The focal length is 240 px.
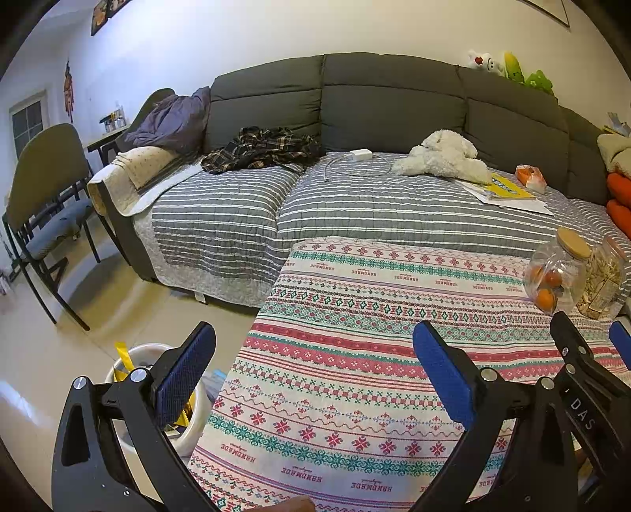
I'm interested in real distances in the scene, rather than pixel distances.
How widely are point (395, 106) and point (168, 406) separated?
968mm

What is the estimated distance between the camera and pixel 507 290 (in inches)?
12.67

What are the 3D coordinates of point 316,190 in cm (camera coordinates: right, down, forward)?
(0.2, -15.5, 54.8)

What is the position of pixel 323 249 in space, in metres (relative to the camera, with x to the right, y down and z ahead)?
(0.014, -0.014, 0.437)

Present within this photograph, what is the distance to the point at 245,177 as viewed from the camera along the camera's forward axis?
0.639 metres

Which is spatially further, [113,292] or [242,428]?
[113,292]

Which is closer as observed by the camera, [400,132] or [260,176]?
[260,176]

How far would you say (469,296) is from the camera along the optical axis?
0.330m

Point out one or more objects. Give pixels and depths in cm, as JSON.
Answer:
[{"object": "white round plastic bin", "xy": [150, 355], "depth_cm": 30.2}]

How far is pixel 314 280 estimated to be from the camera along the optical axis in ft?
1.268

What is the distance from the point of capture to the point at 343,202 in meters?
0.494

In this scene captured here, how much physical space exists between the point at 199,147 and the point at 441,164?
95.7 centimetres

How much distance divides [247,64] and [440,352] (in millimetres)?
1362

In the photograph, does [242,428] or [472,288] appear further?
[472,288]

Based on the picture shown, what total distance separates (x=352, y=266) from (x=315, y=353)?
0.557 ft

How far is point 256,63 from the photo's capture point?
2.935ft

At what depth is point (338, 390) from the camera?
0.801ft

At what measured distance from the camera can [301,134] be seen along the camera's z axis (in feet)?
2.760
